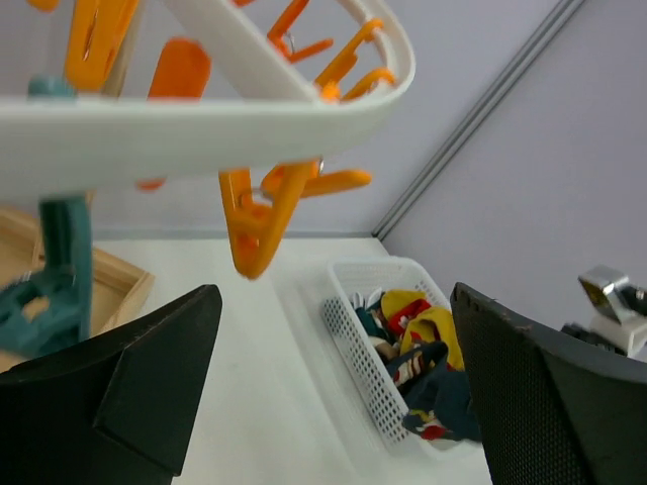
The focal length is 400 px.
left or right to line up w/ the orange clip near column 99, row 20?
left

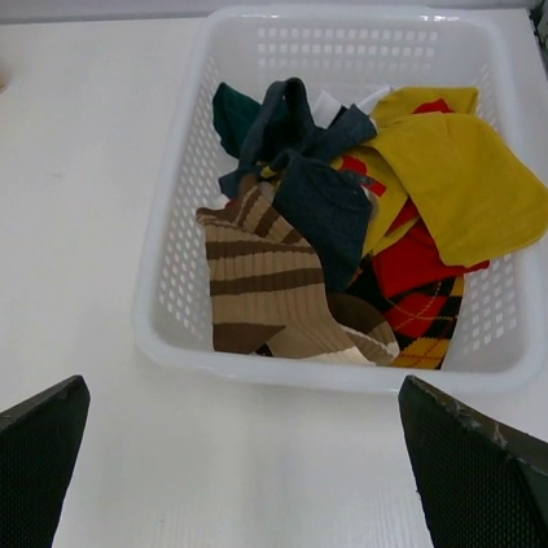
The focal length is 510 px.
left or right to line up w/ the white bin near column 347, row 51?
right

